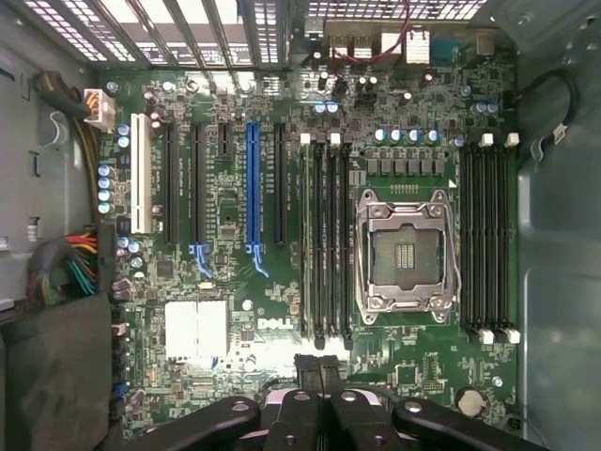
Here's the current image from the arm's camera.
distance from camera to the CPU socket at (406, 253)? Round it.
0.29 metres.
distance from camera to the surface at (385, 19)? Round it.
0.25 metres.
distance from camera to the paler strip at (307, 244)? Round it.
0.28 metres.
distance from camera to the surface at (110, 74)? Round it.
0.28 metres.
